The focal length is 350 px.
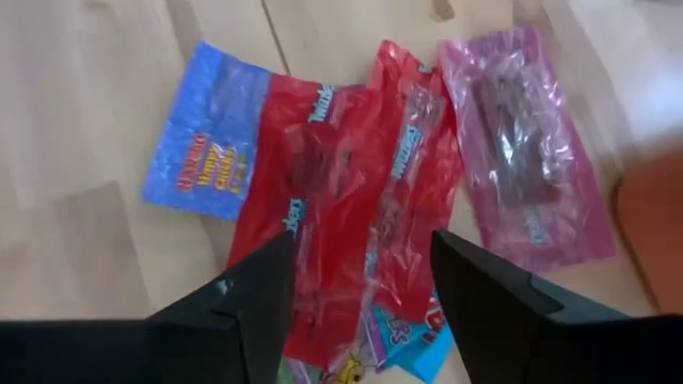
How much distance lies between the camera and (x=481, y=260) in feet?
0.274

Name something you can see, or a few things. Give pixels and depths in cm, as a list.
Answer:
- red wrappers (342, 214): 13.3 cm

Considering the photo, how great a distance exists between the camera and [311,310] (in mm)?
129

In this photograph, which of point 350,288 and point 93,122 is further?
point 93,122

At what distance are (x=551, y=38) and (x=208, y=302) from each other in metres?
0.188

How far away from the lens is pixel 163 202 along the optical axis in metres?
0.138

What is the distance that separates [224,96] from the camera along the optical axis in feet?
0.493

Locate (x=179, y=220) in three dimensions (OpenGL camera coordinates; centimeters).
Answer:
(-7.0, -1.3, -15.2)

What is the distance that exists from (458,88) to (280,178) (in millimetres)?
91

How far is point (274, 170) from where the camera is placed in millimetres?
141

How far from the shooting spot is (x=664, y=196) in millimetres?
128

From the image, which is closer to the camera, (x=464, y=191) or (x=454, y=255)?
(x=454, y=255)

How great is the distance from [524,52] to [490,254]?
0.120 meters

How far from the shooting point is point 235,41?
0.536ft

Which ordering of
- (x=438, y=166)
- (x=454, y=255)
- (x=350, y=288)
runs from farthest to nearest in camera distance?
1. (x=438, y=166)
2. (x=350, y=288)
3. (x=454, y=255)

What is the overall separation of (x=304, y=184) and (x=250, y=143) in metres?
0.033

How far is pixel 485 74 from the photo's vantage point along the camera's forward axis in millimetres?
161

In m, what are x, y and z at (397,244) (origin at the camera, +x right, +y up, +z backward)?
(0.024, -0.022, -0.146)
